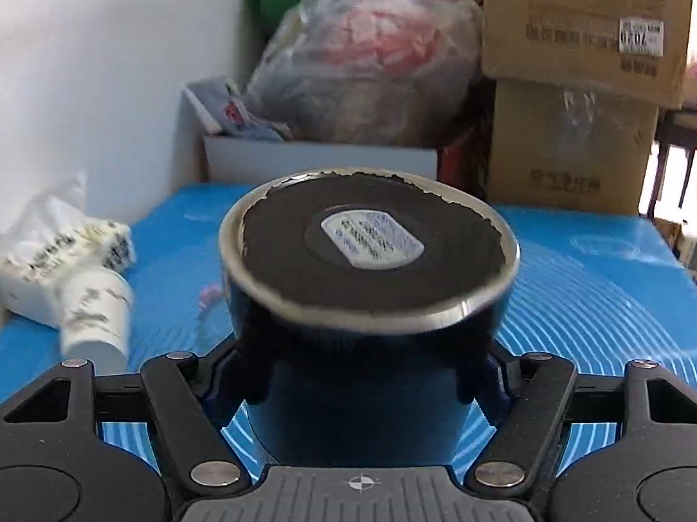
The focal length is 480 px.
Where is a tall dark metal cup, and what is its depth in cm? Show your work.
Pixel: (368, 284)
Endpoints: (232, 318), (499, 318)
Size in the image = 499 - 232 = 267 px
Real size ≈ 5.7 cm
Depth = focal length * real size / size in the image = 480 * 5.7 / 267 = 10.2 cm
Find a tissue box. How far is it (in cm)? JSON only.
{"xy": [26, 289], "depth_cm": 36.1}
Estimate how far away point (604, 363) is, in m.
0.342
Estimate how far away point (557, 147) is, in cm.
64.4
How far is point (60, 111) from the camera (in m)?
0.445
